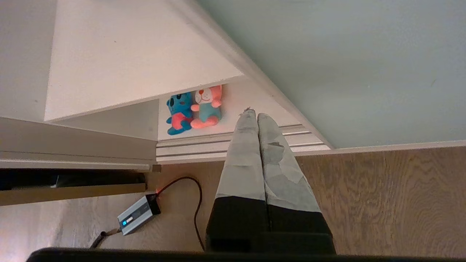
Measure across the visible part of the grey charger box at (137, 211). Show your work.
Physical size ≈ 11.0 cm
Edge pixels: (132, 204), (145, 222)
Size in pixels = √((145 − 132)² + (222 − 204)²) = 22 px
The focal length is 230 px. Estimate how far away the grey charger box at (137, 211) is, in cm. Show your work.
Distance = focal length × physical size / size in pixels = 230 × 11.0 / 22 = 115.0 cm
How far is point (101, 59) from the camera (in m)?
0.596
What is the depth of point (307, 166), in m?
0.874
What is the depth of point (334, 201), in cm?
81.6
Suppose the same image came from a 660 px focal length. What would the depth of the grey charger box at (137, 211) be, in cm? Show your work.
Distance = focal length × physical size / size in pixels = 660 × 11.0 / 22 = 330.0 cm
